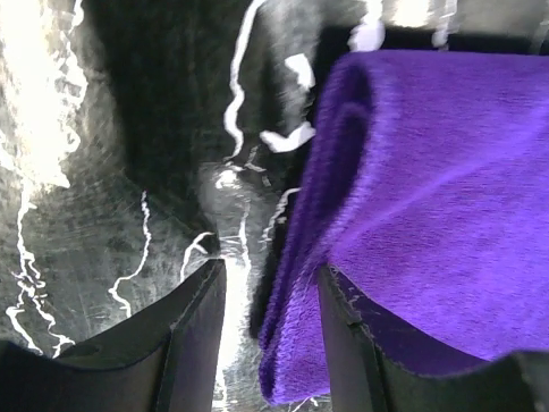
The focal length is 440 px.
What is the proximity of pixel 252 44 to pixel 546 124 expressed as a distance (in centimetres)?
8.7

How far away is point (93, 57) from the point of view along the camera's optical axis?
0.352ft

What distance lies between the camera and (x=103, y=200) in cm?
13.1

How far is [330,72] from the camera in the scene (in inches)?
4.84

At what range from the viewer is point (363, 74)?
0.358 ft

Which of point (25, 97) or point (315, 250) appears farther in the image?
point (315, 250)

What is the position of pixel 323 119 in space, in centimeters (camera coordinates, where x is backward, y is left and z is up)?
(-12.6, -1.4, 2.4)

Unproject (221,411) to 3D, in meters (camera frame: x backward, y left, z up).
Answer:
(-0.214, 0.026, -0.101)

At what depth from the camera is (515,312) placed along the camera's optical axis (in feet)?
0.632

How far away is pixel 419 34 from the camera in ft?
0.409

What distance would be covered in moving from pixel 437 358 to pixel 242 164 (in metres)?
0.083

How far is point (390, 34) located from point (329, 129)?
3.1 centimetres

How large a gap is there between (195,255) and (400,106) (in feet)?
0.274

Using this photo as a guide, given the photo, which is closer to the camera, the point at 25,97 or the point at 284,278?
the point at 25,97

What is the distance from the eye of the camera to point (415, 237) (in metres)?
0.149

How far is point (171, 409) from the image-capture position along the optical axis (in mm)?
75

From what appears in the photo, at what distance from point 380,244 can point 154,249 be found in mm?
75

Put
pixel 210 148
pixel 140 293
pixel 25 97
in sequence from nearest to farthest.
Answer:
pixel 25 97, pixel 210 148, pixel 140 293

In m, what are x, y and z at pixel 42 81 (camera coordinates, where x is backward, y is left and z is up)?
(-0.107, 0.056, 0.030)

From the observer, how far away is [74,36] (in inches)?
4.08

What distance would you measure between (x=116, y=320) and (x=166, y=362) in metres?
0.097

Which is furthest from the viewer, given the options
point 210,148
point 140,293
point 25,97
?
point 140,293

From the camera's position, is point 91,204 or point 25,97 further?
point 91,204
